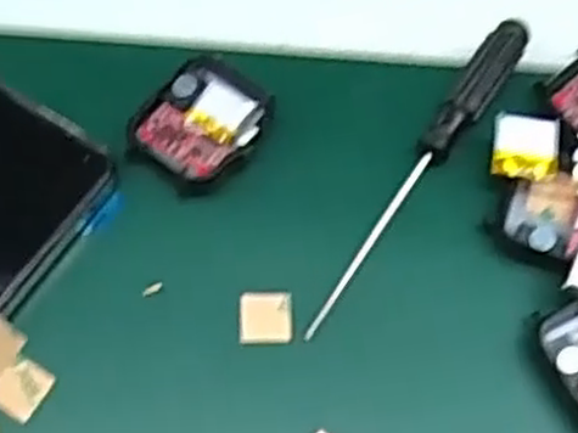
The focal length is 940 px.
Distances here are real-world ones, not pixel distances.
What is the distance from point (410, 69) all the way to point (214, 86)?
6.8 cm

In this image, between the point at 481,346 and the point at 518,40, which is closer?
the point at 481,346

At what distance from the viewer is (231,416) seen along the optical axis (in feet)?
0.923

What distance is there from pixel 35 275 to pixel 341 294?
9.6 cm

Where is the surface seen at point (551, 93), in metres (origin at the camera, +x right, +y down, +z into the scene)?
(0.089, -0.042, 0.327)

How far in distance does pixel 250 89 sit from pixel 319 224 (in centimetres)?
5.3

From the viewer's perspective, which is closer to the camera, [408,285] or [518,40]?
[408,285]

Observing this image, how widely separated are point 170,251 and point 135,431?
0.191ft

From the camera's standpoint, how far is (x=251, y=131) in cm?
31.0

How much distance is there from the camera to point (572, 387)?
11.18 inches

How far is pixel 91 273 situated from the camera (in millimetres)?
294

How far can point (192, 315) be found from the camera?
0.294 m

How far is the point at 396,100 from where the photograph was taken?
32.6cm

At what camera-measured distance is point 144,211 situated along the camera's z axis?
30.3 cm

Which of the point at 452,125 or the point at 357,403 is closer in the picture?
the point at 357,403

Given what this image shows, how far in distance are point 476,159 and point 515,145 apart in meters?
0.015

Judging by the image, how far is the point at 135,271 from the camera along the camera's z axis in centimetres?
29.6

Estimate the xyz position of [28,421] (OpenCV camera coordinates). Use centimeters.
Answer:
(-7.8, 6.2, 27.9)

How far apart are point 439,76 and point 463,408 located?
0.377ft

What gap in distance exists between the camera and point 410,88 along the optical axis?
0.327 metres

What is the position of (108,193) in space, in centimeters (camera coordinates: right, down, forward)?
(-5.8, -0.7, 30.3)
